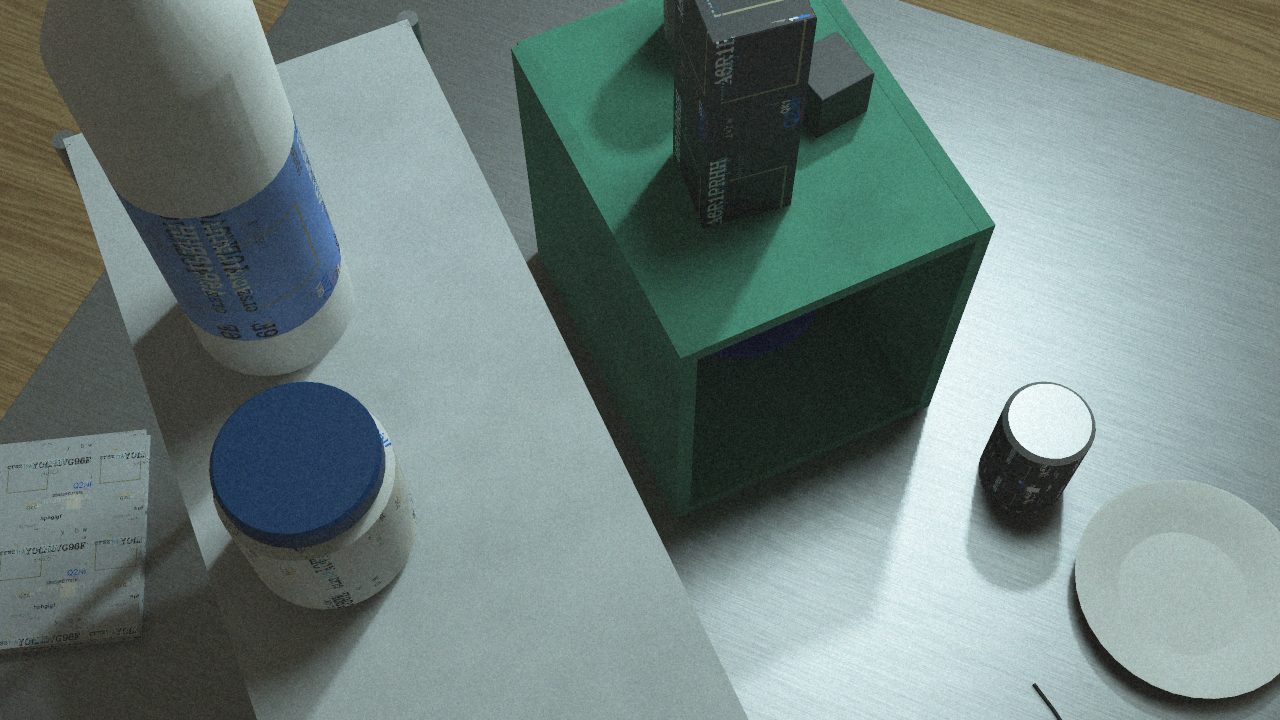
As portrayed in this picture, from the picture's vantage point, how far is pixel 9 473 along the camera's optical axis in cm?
129.7

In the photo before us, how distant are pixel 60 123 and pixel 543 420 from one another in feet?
6.336

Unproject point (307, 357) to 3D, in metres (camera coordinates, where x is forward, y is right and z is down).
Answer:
(0.805, -0.177, -0.001)

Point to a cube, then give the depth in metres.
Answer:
[835, 85], 1.072 metres

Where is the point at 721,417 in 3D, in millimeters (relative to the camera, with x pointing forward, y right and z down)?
(1314, 71, 50)

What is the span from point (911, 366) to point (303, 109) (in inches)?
24.09

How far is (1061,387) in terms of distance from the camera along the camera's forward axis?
1.216 metres

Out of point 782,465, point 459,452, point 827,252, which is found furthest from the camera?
point 782,465

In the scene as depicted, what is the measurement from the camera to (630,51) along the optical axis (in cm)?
114.5

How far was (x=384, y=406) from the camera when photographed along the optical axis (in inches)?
31.49

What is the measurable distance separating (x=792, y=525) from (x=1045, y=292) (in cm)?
33.2

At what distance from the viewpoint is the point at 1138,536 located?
49.87 inches

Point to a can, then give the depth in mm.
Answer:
(1036,447), 1192 mm

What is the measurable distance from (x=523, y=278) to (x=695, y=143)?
0.754ft

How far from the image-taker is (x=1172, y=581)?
1250 mm

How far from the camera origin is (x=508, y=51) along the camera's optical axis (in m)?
1.519

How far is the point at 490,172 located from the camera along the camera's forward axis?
145.1 cm

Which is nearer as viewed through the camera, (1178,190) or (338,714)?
(338,714)

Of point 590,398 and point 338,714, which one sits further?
point 590,398
